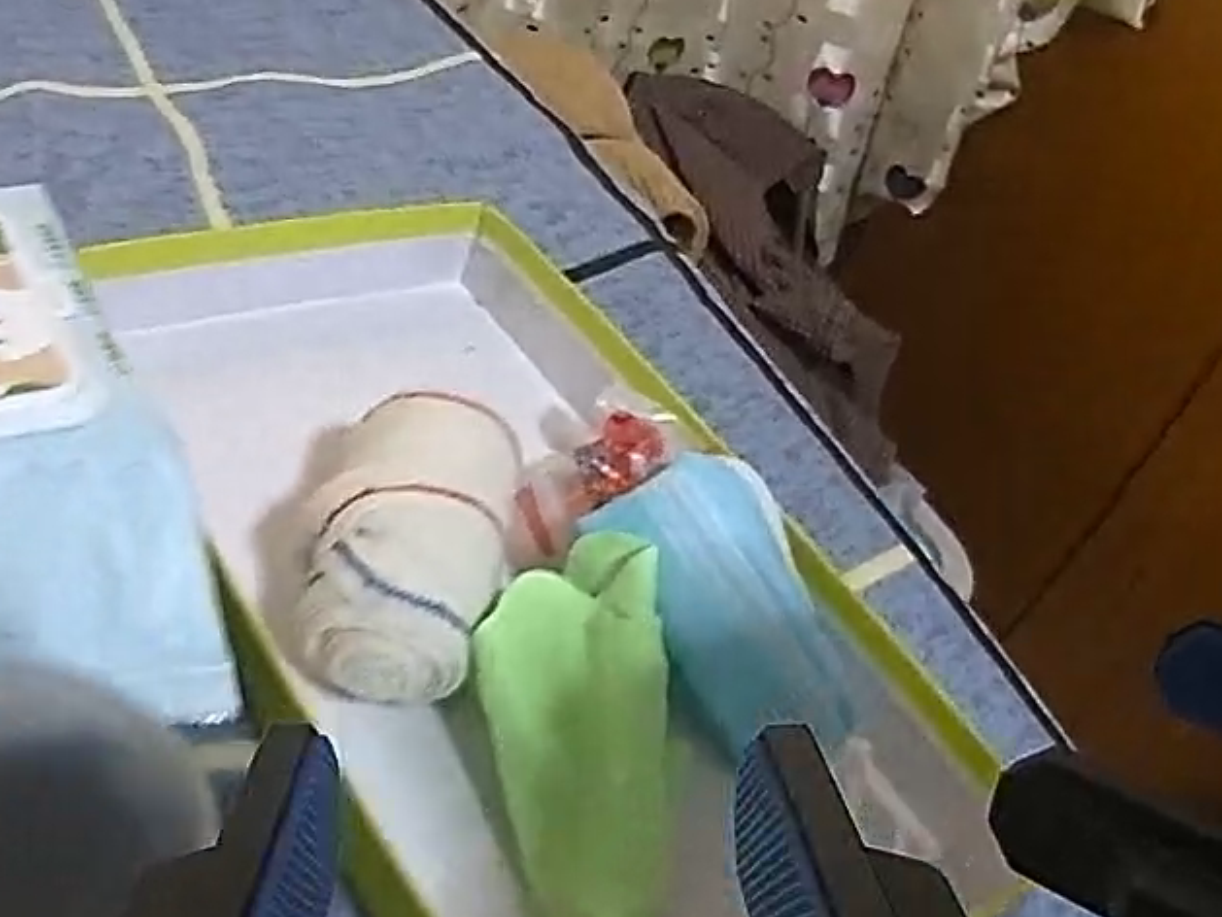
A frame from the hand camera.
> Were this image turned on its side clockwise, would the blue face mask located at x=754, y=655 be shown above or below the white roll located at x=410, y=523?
Below
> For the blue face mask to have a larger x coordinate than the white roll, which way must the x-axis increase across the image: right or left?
Right
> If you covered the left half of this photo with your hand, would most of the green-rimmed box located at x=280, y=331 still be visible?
No
